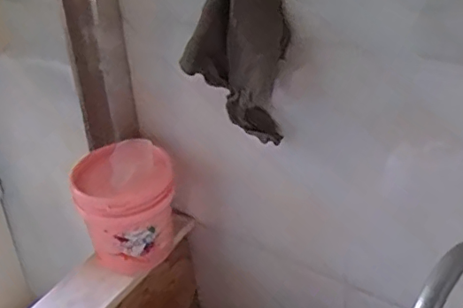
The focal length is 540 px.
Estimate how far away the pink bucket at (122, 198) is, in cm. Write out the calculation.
Opposite edges: (128, 139), (128, 275)
True size ≈ 16.7 cm
Size in the image = 275 − 139 = 136 px
Depth = focal length × true size / size in the image = 540 × 16.7 / 136 = 66.3 cm
